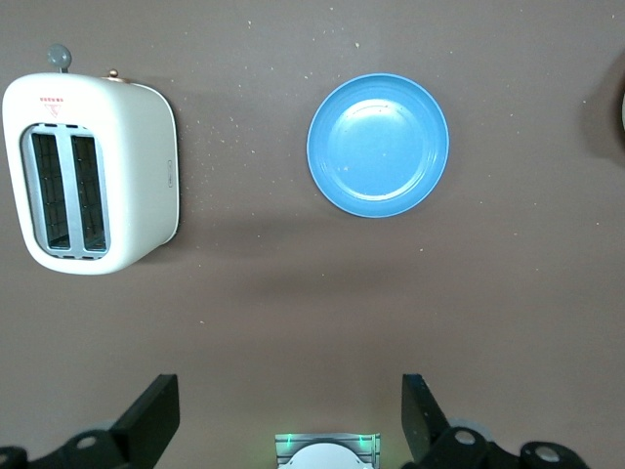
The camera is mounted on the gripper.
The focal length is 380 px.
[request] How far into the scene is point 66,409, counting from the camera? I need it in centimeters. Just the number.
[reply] 69.3
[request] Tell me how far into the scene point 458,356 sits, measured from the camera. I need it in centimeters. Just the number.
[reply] 65.2
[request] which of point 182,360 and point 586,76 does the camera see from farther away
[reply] point 182,360
